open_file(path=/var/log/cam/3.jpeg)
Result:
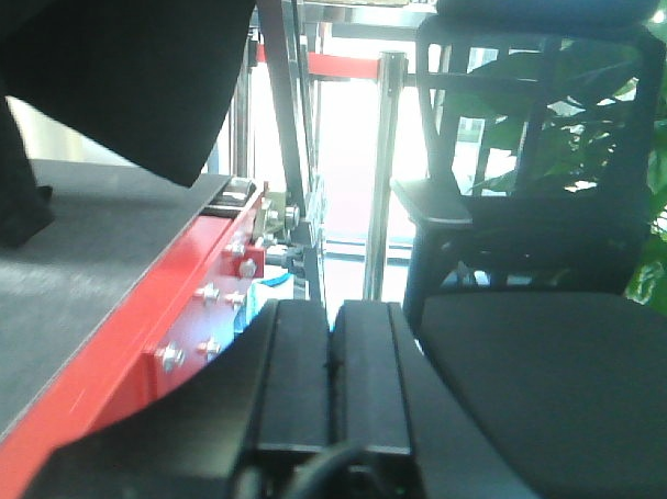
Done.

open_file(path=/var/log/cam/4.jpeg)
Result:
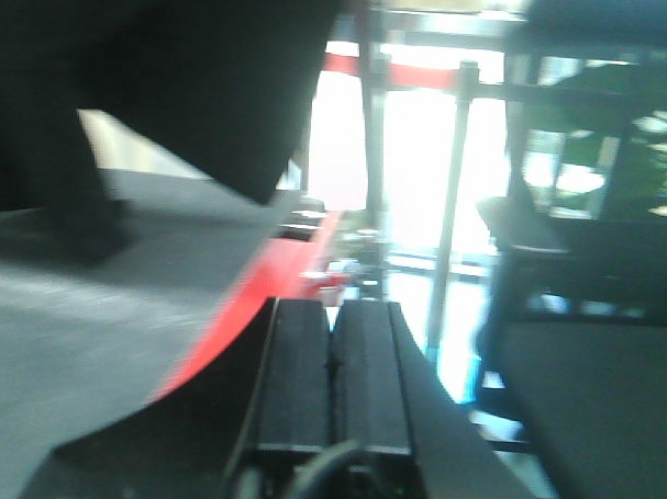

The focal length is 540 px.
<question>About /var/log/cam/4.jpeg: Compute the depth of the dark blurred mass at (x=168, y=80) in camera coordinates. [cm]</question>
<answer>41.0</answer>
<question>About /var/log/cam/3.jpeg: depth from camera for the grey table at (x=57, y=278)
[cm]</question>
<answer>38.3</answer>
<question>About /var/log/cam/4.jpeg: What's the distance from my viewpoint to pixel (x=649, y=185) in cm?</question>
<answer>101.7</answer>
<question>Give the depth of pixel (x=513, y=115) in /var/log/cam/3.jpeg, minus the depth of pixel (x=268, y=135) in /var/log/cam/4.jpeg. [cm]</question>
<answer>56.4</answer>
